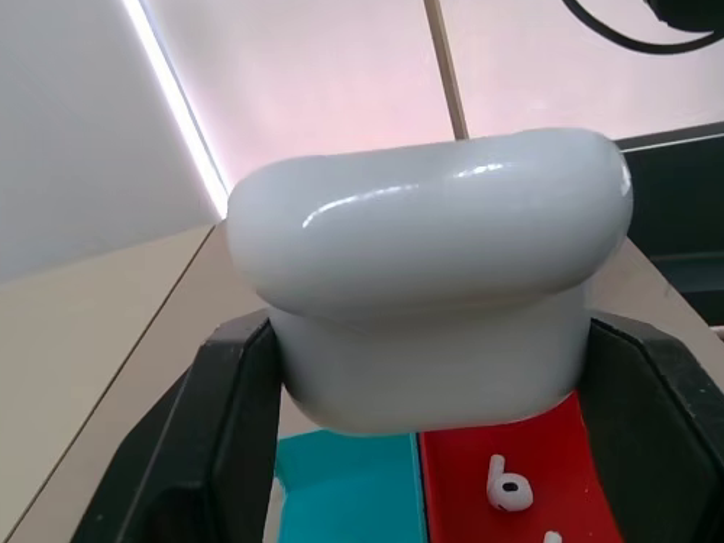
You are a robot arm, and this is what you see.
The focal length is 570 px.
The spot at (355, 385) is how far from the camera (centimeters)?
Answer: 8.9 cm.
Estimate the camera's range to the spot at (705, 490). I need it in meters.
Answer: 0.060 m.
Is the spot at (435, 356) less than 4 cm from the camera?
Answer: No.
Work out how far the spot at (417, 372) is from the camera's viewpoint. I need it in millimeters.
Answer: 87 mm.
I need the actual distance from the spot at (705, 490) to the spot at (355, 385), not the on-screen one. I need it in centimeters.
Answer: 4.9 cm.
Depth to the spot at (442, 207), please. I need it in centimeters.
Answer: 7.0 cm.
